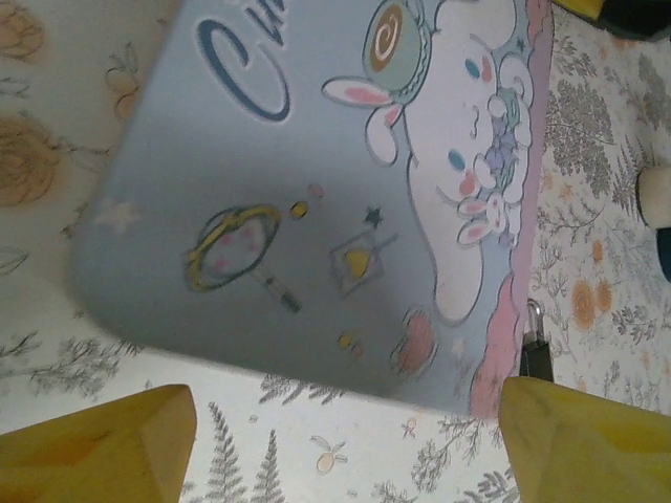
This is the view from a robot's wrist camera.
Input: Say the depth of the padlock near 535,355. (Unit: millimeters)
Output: 258 millimetres
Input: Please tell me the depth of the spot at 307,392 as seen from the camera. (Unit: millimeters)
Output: 171 millimetres
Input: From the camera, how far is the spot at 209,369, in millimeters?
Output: 148 millimetres
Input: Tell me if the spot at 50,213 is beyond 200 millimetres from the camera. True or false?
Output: false
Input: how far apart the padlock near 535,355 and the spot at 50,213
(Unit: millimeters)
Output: 264 millimetres
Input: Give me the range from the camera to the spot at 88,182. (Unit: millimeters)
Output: 130 millimetres
